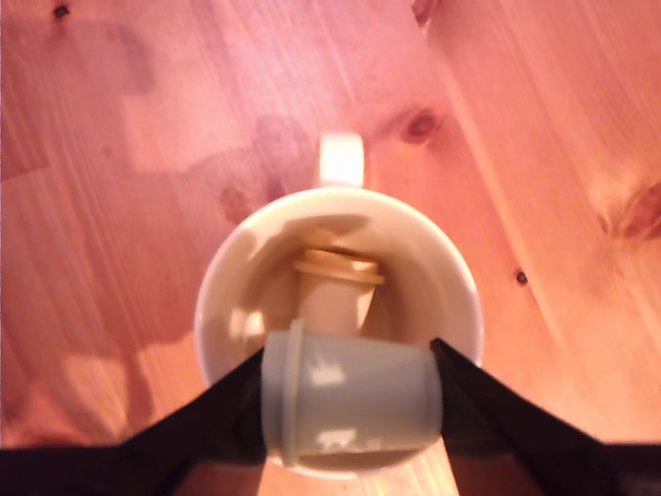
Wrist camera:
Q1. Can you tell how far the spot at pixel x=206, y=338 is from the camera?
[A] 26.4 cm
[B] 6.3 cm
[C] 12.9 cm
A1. C

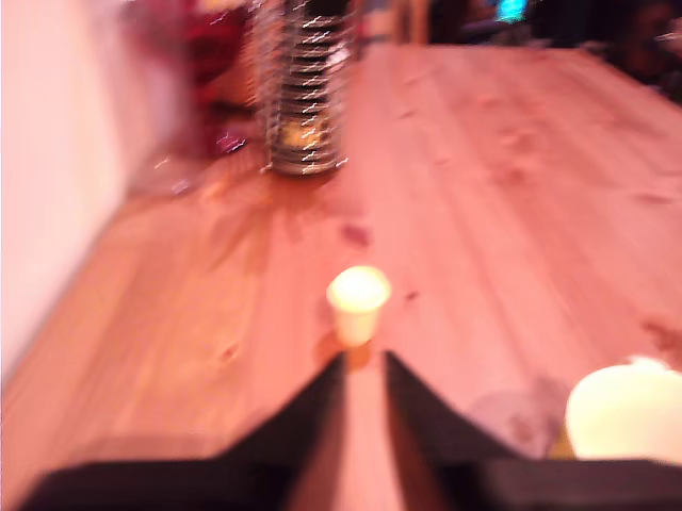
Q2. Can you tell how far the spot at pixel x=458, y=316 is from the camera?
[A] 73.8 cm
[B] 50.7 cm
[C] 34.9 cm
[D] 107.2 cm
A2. C

